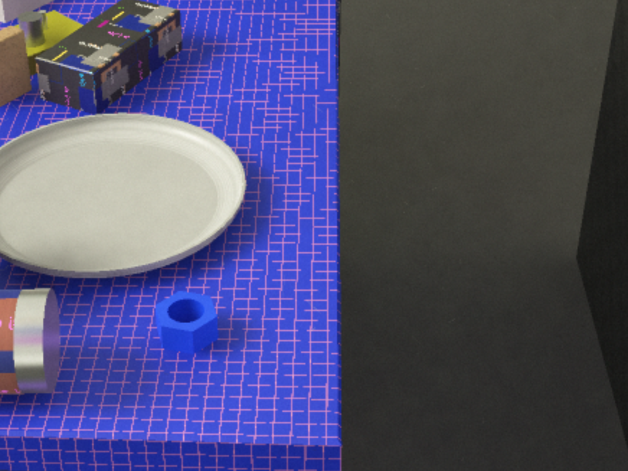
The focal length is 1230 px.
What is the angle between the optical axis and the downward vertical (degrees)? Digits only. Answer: 54
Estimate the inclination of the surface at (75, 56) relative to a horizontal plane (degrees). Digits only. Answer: 0
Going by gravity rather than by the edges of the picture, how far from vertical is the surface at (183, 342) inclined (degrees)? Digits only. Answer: 0
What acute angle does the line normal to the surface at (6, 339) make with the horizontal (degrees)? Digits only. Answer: 43
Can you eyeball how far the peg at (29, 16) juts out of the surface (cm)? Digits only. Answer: 2
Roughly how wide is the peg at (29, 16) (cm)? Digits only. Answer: 2
